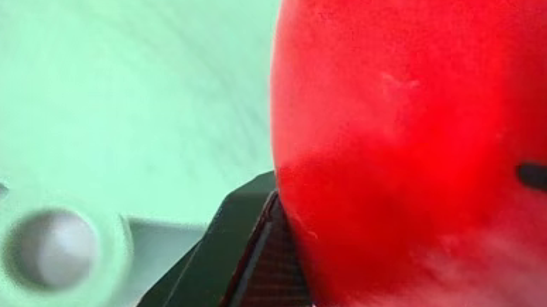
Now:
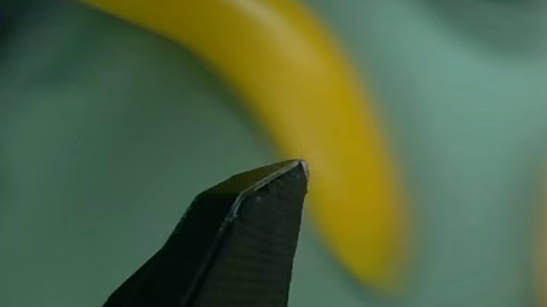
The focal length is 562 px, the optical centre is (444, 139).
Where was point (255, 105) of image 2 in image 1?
out of view
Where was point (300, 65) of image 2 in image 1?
out of view
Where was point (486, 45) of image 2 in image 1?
out of view
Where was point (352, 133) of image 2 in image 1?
out of view
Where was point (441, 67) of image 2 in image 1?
out of view
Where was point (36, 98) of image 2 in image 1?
out of view
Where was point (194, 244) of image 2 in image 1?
on the gripper
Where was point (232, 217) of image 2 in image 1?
on the gripper
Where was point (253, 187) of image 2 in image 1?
on the gripper
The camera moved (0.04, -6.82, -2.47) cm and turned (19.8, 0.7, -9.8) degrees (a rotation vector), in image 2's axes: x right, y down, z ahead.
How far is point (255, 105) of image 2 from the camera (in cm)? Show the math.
Match in image 1: out of view, so can't triangulate
Depth by eye ≈ 17.6 cm
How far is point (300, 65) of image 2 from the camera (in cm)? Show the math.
Match in image 1: out of view, so can't triangulate
Depth by eye ≈ 17.8 cm
